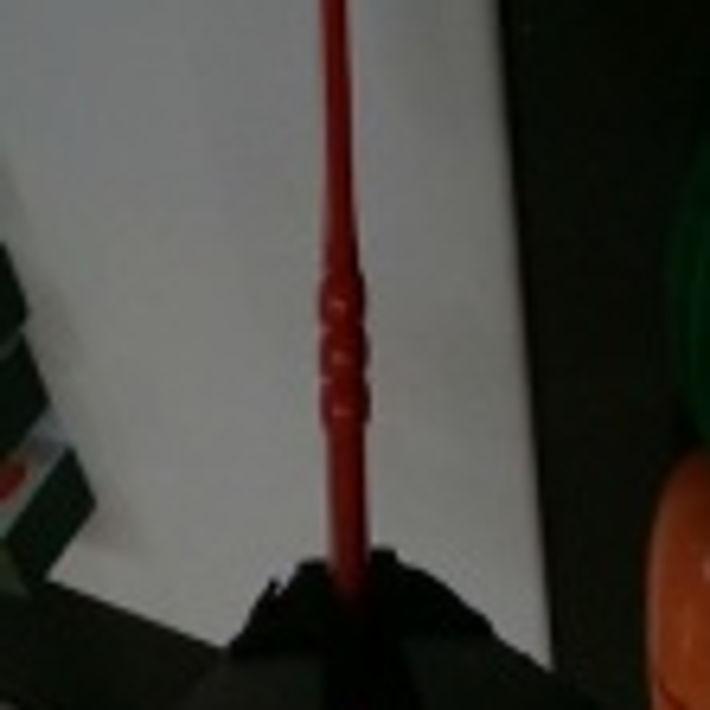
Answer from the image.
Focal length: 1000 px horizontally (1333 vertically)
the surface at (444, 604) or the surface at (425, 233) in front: The surface at (444, 604)
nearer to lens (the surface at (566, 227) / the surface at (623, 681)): The surface at (566, 227)
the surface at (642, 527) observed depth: 0.234 metres
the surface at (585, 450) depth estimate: 0.232 metres
